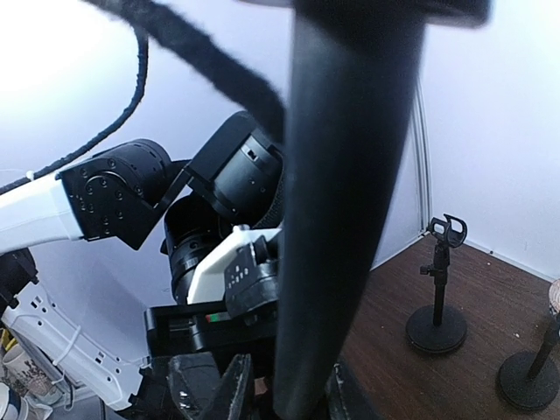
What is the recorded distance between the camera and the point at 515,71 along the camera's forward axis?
1.319ft

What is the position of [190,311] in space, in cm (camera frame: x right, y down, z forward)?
(-4.6, 5.1, 13.6)

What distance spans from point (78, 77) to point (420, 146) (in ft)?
2.512

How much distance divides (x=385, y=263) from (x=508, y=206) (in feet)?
1.068

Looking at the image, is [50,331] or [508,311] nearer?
[50,331]

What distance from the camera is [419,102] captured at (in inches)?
25.94

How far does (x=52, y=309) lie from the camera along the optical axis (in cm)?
27.2

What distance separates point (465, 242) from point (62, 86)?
0.935 metres

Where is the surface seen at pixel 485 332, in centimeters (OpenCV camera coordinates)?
(35.6, 22.0, 41.1)

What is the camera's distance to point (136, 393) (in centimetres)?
30.0

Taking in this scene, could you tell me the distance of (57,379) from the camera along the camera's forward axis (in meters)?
0.440

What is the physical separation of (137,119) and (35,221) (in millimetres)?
315

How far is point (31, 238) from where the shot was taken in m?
0.191

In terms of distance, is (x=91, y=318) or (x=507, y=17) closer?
(x=507, y=17)

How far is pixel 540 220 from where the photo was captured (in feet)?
1.509

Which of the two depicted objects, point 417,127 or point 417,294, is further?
point 417,127

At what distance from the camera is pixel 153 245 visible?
0.504 m

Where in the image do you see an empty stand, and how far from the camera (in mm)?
(437, 297), 420 mm
